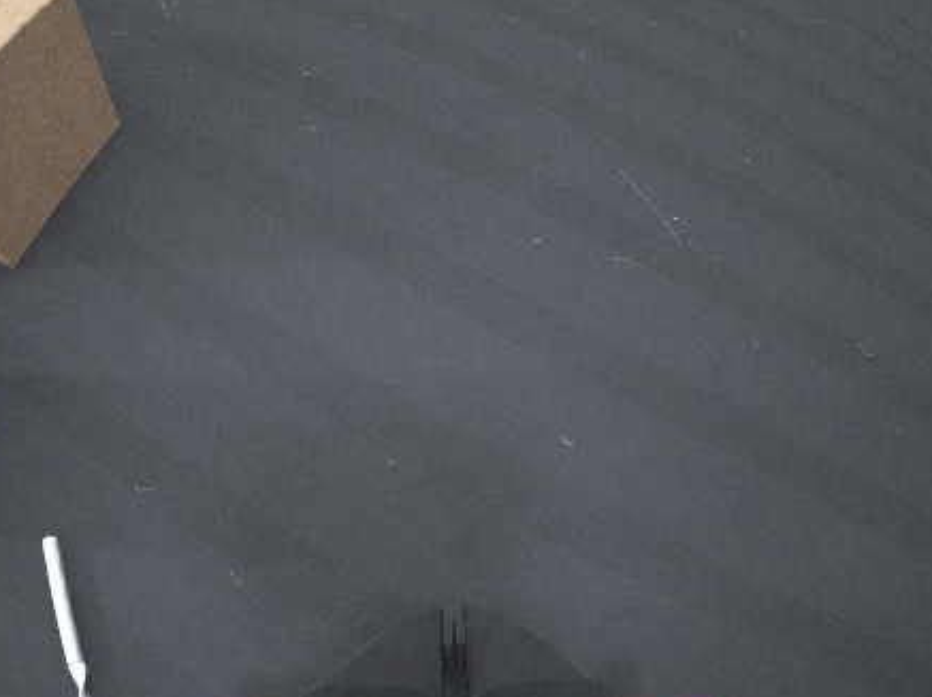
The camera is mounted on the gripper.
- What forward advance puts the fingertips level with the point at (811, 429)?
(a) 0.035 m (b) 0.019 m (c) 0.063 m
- a
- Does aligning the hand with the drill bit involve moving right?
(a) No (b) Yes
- a
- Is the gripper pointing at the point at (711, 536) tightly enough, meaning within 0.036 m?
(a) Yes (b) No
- b
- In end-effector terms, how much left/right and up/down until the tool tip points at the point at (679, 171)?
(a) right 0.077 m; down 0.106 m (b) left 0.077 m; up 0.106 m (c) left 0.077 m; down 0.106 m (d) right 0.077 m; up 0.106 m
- d
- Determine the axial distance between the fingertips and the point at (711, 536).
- 0.017 m
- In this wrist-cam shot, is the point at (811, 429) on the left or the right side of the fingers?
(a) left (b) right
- b
